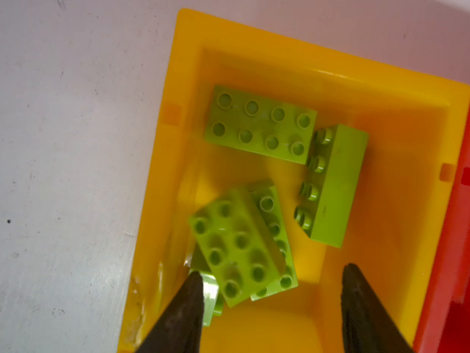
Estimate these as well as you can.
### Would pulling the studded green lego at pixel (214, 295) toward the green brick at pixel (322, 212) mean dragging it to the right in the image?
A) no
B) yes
B

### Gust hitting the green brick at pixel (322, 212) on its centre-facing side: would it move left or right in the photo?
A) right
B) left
A

